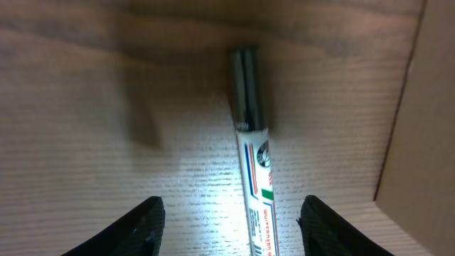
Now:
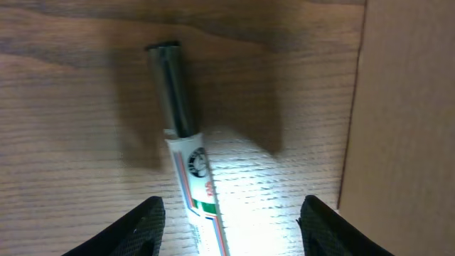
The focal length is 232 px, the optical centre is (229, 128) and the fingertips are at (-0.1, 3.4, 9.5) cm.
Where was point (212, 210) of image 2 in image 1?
[270, 197]
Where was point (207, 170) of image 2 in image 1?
[270, 161]
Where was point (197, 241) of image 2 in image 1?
[256, 224]
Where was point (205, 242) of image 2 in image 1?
[262, 225]
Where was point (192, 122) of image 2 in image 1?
[262, 118]
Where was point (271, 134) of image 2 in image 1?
[324, 130]
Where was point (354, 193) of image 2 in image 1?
[393, 186]
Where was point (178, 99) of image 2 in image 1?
[251, 97]
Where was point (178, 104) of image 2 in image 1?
[251, 101]
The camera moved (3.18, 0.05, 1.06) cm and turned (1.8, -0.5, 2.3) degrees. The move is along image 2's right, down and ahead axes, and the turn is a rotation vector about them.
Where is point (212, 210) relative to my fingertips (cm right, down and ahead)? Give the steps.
In image 1: (270, 197)
Lens distortion: small
With the camera's turn undone = (270, 197) rotated by (-1.8, 0.5, -2.3) degrees = (275, 203)
Shift in x = 275 − 212 = 63 px
Pixels from centre = 275 − 229 = 46 px
Depth = (focal length × move right − pixels from centre × move ahead) / shift = (232 × 3.18 − 46 × 1.06) / 63 = (737.76 − 48.76) / 63 = 689 / 63 = 10.9 cm
Right of the camera = (x − centre x) × depth / focal length = (212 − 229) × 10.9 / 232 = -0.8 cm
Down from the camera = (y − centre y) × depth / focal length = (210 − 128) × 10.9 / 232 = 3.9 cm
From the fingertips = (right, down, depth) − fingertips = (-0.8, 3.9, 10.9) − (-0.1, 3.4, 9.5) = (-0.7, 0.5, 1.4) cm
If I closed now, would that point be between the fingertips? maybe
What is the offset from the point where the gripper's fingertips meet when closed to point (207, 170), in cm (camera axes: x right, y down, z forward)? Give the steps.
In image 1: (270, 161)
Lens distortion: small
With the camera's turn undone = (270, 161) rotated by (-1.8, 0.5, -2.3) degrees = (274, 167)
Shift in x = 274 − 207 = 67 px
Pixels from centre = 274 − 229 = 45 px
Depth = (focal length × move right − pixels from centre × move ahead) / shift = (232 × 3.18 − 45 × 1.06) / 67 = (737.76 − 47.7) / 67 = 690.06 / 67 = 10.3 cm
Right of the camera = (x − centre x) × depth / focal length = (207 − 229) × 10.3 / 232 = -1.0 cm
Down from the camera = (y − centre y) × depth / focal length = (170 − 128) × 10.3 / 232 = 1.9 cm
From the fingertips = (right, down, depth) − fingertips = (-1.0, 1.9, 10.3) − (-0.1, 3.4, 9.5) = (-0.9, -1.5, 0.8) cm
If I closed now, would that point be between the fingertips? maybe
